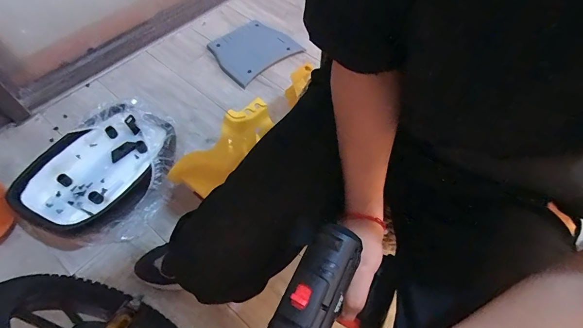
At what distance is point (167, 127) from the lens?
0.888 m

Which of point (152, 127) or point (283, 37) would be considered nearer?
point (152, 127)

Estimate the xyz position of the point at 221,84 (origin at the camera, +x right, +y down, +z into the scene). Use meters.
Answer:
(-0.240, -0.275, 1.117)

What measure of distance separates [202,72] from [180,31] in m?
0.256

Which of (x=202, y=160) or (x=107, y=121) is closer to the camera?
(x=202, y=160)

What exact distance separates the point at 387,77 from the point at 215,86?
83.6cm

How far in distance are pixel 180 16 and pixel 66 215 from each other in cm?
90.1

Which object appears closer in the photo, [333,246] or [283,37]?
[333,246]

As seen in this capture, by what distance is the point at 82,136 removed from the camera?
0.859 m

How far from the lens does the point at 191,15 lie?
1317mm

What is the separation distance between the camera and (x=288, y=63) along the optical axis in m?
1.182

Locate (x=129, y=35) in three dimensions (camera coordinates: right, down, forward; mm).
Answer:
(-589, -469, 1185)

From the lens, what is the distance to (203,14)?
133.6 centimetres

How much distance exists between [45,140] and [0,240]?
13.58 inches

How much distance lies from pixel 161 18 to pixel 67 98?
1.527 feet

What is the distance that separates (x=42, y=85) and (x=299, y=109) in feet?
3.318

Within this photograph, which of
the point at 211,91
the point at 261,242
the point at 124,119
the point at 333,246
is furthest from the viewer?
the point at 211,91

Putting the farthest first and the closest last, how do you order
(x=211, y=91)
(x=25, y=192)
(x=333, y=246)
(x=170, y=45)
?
(x=170, y=45)
(x=211, y=91)
(x=25, y=192)
(x=333, y=246)

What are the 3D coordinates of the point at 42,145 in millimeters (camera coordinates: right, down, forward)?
(-760, -56, 990)

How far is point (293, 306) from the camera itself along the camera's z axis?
0.276 metres

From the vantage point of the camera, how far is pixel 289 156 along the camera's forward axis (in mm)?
431

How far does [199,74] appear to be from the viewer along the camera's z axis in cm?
113.8

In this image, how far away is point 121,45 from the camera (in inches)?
44.74
